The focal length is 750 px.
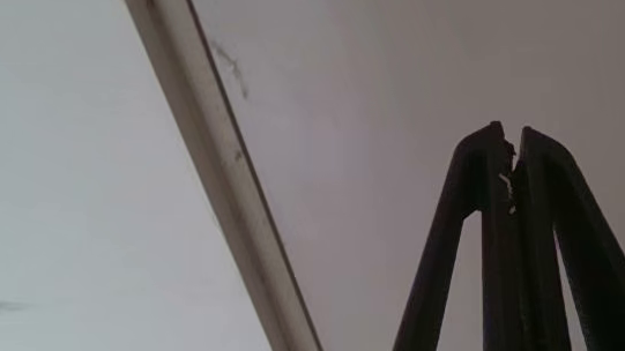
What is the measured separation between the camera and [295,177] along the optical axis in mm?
657

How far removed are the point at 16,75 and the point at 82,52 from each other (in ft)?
0.19

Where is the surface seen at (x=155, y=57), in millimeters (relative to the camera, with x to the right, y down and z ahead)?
(-114, -89, 593)

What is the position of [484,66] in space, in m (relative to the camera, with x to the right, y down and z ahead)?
(0.137, -0.086, 0.577)

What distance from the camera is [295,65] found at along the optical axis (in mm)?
604

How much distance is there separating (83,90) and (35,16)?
0.204 feet

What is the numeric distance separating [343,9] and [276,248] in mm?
235

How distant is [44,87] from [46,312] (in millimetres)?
231

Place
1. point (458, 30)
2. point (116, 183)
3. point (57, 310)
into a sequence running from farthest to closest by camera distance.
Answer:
point (57, 310), point (116, 183), point (458, 30)

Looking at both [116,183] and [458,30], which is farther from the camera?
[116,183]

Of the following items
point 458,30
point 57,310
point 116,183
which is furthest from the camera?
point 57,310

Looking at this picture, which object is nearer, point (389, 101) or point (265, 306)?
point (389, 101)

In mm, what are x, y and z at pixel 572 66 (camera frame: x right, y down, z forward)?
(205, -86, 565)

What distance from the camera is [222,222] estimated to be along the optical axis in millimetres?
661

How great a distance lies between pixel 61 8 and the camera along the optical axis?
1.902ft

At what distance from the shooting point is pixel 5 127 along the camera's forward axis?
63.9 centimetres

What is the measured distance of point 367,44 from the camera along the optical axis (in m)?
0.59

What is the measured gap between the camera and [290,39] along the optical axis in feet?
1.95

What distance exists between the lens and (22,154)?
0.65m

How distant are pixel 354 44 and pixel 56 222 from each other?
29.9 centimetres

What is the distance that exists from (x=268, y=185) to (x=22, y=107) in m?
0.20

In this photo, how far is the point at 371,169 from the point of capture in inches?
25.24

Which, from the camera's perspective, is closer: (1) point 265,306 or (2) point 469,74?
(2) point 469,74
